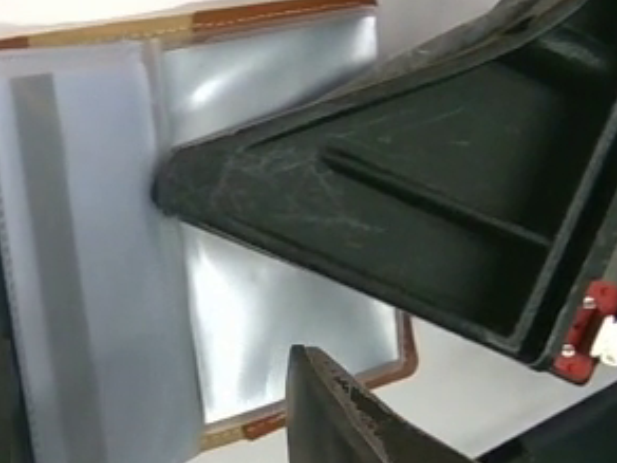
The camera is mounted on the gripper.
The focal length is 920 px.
Question: How far into the scene is the surface at (330,409), counting from the camera?
Answer: About 0.110 meters

Question: Could you estimate how far the surface at (227,381) is from the camera?
Answer: About 0.214 meters

Question: I want to know how far the surface at (294,151) is from the camera.
Answer: About 0.188 meters

